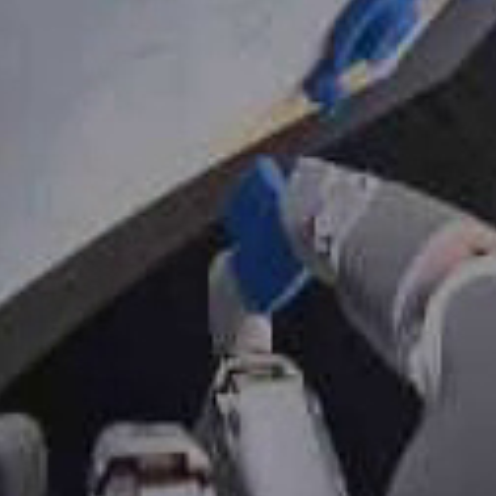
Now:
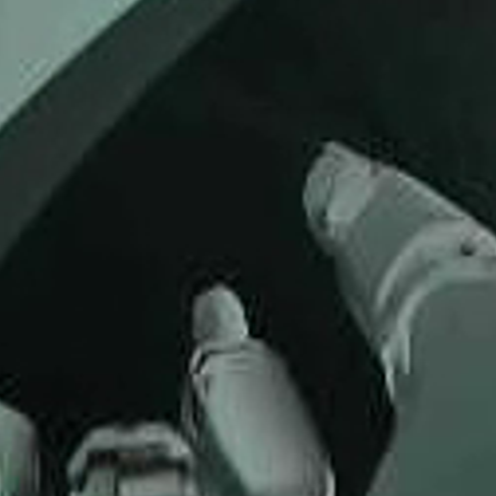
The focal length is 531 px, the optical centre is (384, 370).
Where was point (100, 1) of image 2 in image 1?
[238, 132]
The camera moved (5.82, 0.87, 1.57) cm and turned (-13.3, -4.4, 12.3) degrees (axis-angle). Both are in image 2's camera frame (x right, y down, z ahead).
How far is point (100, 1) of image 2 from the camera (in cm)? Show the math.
Same point in image 1: (238, 132)
Lens distortion: too large to triangulate
Estimated depth: about 21.2 cm
